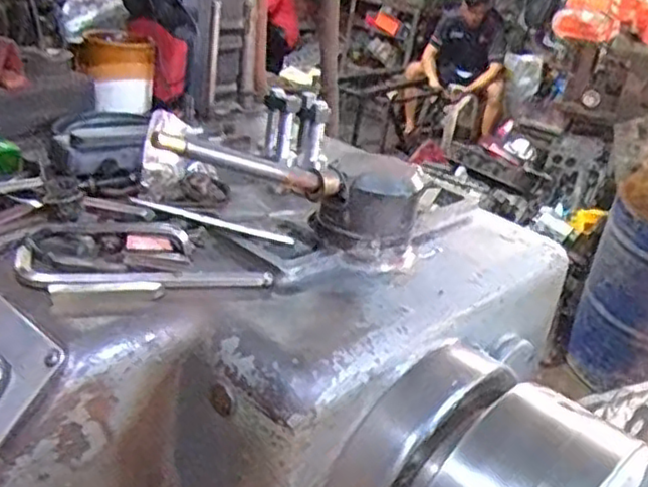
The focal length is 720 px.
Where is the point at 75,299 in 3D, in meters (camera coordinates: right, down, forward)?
(-0.165, 0.037, 0.474)

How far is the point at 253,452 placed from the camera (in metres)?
0.465

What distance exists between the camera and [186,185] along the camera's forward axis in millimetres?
620

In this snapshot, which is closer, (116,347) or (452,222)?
(116,347)

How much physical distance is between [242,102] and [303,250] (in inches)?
17.75

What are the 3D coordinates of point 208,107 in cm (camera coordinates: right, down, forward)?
(-13.3, -15.6, 82.2)

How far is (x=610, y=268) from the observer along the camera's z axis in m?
2.706

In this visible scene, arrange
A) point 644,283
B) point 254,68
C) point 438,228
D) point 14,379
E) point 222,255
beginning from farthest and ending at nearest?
point 644,283, point 254,68, point 438,228, point 222,255, point 14,379

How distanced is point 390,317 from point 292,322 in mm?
74

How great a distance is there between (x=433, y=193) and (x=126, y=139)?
31.0 cm

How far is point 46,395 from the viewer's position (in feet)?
1.394

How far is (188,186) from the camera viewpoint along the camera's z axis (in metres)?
0.619

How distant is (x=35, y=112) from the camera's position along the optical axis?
71.6 cm

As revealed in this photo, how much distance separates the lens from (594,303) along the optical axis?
2792 mm

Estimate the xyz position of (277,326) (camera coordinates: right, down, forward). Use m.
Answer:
(-0.032, 0.057, 0.493)

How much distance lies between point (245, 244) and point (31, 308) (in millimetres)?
172

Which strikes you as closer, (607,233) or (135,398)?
(135,398)

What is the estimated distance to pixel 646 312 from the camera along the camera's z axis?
8.523 ft

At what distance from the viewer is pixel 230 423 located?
18.65 inches

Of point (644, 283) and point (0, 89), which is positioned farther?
point (644, 283)

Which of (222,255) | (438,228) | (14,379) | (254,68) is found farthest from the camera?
(254,68)

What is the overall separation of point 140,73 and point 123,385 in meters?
0.472

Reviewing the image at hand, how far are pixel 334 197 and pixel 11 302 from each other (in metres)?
0.248
